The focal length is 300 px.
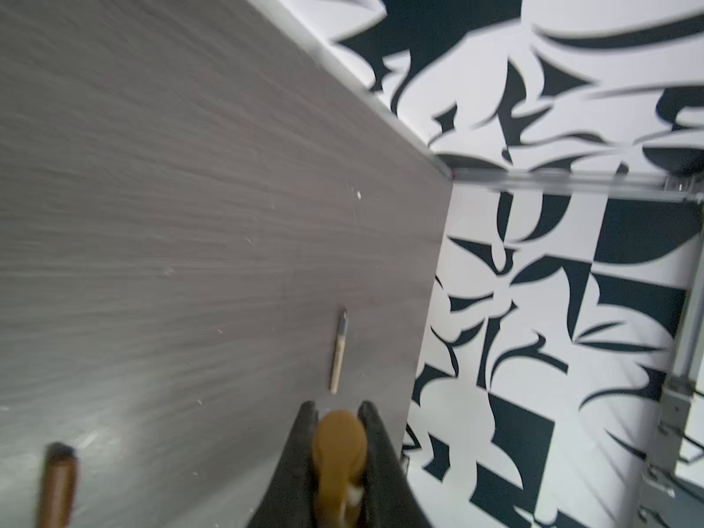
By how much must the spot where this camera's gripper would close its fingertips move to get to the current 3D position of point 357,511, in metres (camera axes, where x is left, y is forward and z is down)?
(-0.007, -0.030, 0.004)

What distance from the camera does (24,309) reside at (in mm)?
162

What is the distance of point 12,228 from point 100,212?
1.63 inches

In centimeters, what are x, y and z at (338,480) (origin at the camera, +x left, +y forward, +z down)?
(0.3, 6.4, 4.3)

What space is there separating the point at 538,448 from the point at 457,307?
321mm

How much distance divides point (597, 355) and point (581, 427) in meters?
0.14

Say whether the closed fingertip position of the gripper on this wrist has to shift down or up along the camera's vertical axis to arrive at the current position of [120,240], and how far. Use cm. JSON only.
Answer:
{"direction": "up", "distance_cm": 6.3}

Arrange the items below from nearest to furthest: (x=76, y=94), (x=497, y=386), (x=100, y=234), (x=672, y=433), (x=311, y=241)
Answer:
(x=76, y=94) < (x=100, y=234) < (x=311, y=241) < (x=672, y=433) < (x=497, y=386)

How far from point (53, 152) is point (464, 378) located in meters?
0.84

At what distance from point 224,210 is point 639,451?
0.83m

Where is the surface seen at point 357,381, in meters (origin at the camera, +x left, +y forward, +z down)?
(-0.008, 0.523, 0.190)

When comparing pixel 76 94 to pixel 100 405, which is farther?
pixel 100 405

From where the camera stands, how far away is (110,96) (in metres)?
0.18

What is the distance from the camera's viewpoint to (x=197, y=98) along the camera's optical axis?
0.22 m

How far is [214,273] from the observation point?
259 millimetres

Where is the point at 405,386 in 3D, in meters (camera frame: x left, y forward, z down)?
(-0.127, 0.729, 0.274)

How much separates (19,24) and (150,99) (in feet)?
0.21

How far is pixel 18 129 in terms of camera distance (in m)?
0.15

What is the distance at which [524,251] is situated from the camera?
2.347ft

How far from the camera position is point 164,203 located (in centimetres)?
21.4

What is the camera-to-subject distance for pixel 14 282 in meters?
0.16

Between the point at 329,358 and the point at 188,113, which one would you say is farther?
the point at 329,358

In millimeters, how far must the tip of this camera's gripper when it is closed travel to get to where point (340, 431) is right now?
25

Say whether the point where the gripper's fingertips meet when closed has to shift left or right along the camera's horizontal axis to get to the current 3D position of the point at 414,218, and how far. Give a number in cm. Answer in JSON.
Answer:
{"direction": "right", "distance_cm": 12.8}

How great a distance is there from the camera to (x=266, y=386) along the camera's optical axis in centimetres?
34.2

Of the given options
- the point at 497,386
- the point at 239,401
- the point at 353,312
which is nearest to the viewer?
the point at 239,401

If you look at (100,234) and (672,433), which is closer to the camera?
(100,234)
